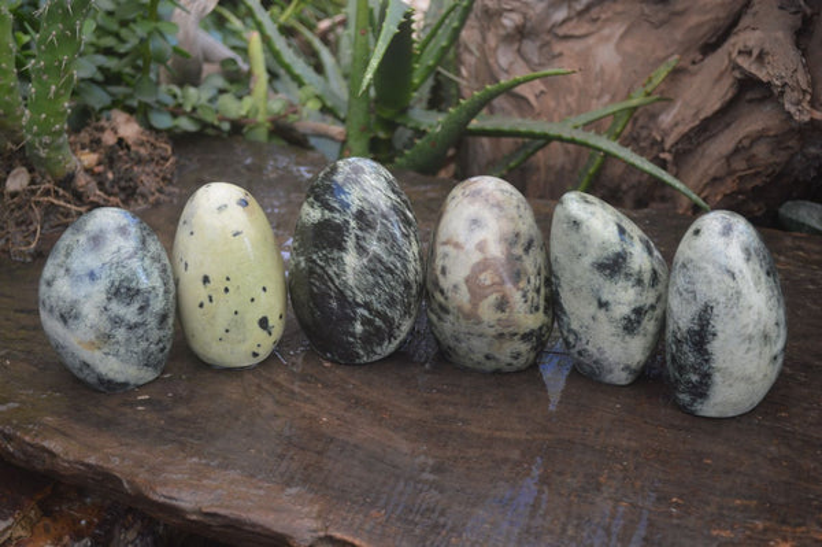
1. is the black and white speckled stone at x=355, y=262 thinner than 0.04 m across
no
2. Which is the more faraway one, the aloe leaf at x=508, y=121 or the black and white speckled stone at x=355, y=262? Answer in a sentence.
Ranking the aloe leaf at x=508, y=121 and the black and white speckled stone at x=355, y=262 by depth, the farther comes out as the aloe leaf.
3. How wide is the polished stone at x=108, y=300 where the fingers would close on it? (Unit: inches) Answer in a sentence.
The width across the polished stone at x=108, y=300 works out to 3.0 in.
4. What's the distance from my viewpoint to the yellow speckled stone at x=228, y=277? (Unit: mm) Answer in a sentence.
From where the picture was taken, the yellow speckled stone at x=228, y=277 is about 759 mm away.
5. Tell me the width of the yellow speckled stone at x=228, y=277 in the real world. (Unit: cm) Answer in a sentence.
The yellow speckled stone at x=228, y=277 is approximately 6.3 cm in width.
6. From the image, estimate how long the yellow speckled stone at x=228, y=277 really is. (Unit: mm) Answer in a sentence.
The estimate for the length of the yellow speckled stone at x=228, y=277 is 107 mm.
